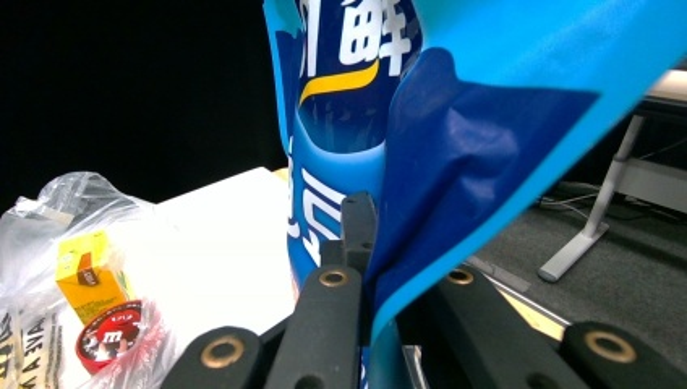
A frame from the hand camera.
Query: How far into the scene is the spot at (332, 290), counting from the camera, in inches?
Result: 2.7
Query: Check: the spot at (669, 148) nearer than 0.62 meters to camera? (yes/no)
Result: No
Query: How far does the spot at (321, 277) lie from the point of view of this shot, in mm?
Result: 73
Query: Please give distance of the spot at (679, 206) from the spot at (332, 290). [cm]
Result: 169.5
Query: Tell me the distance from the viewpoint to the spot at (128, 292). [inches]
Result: 13.7
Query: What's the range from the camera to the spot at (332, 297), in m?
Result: 0.067
